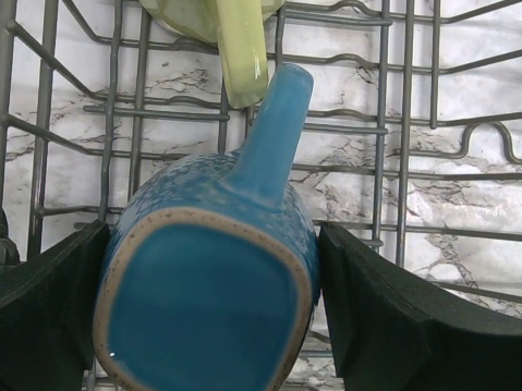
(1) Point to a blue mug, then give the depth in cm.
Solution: (204, 318), 11 centimetres
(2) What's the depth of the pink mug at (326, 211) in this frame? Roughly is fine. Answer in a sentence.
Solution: I can't spot any pink mug.
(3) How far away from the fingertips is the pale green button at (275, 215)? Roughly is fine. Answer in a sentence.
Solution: I don't see a pale green button.
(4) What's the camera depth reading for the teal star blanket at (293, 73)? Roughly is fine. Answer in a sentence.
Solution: No teal star blanket in view, so I can't say.
